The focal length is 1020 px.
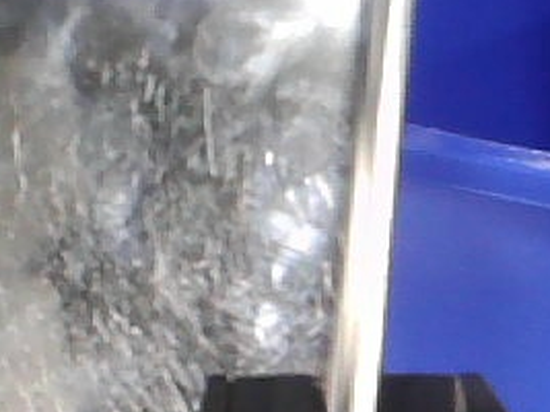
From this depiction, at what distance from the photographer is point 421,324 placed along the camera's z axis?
40.5 cm

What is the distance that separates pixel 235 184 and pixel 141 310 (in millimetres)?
26

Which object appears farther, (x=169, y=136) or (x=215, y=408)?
(x=169, y=136)

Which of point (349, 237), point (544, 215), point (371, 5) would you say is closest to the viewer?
point (349, 237)

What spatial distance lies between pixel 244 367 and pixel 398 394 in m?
0.054

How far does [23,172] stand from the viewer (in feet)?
0.586

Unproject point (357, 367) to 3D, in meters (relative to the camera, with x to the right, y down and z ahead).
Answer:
(0.010, 0.019, 0.120)

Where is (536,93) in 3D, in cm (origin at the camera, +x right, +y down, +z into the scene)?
(18.3, -7.8, 69.9)

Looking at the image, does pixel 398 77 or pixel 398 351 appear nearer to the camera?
pixel 398 77

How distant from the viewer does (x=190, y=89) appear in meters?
0.171

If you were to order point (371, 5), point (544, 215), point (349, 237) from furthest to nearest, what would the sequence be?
point (544, 215) → point (371, 5) → point (349, 237)

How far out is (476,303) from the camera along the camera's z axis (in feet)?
1.259

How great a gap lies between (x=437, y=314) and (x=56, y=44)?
0.249 metres

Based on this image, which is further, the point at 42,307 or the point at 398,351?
the point at 398,351

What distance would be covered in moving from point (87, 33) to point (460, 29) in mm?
534

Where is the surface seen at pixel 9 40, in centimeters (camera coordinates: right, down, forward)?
(-4.7, -2.9, 18.2)

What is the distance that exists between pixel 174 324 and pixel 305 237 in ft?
0.085

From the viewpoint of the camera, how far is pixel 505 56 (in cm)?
68.3

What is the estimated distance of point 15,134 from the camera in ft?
0.589

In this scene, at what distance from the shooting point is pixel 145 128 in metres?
0.172

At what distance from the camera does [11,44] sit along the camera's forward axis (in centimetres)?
18.1

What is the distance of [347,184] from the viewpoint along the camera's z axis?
0.551ft

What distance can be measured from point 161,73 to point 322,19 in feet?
0.098
